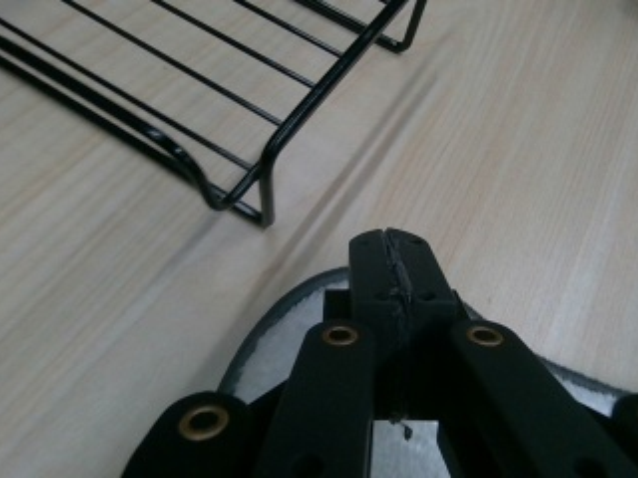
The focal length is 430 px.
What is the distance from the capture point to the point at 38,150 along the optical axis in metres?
0.156

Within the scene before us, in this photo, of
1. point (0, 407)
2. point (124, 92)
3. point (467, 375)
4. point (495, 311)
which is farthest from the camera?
point (124, 92)

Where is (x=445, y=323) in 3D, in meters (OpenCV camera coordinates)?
(0.023, 0.016, 0.078)

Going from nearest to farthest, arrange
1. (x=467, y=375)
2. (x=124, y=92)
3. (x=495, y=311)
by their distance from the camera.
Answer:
(x=467, y=375) → (x=495, y=311) → (x=124, y=92)

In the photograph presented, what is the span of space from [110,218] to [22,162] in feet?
0.124

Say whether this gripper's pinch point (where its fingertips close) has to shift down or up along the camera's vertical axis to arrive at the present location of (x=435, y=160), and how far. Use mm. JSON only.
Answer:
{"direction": "up", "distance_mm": 39}

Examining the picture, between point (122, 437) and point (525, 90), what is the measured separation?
0.669ft

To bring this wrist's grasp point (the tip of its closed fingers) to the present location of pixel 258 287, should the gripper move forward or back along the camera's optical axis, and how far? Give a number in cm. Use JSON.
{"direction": "forward", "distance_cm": 2.8}

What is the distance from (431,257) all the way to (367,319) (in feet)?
0.074

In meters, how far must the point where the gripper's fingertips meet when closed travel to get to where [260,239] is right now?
0.051

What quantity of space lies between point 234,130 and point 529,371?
0.137m

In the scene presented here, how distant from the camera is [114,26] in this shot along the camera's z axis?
18.2cm

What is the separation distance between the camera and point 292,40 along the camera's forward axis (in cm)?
18.9

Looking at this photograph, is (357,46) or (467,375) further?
(357,46)

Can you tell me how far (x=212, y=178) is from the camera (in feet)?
0.513

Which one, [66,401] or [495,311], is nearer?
[66,401]

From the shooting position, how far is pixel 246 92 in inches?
6.89

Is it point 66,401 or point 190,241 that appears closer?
point 66,401

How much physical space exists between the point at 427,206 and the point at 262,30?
4.21 inches

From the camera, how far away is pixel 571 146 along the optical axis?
179 millimetres

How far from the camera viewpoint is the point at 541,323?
5.65 inches

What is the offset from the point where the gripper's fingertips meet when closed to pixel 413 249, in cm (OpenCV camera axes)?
(0.4, -0.5, -1.6)

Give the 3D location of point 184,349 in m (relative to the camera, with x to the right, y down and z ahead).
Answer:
(-0.040, 0.033, 0.131)

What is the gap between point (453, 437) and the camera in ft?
0.233

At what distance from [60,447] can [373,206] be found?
0.118 metres

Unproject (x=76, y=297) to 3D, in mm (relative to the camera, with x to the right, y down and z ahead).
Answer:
(-73, 18, 135)

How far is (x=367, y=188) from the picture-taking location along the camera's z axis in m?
0.161
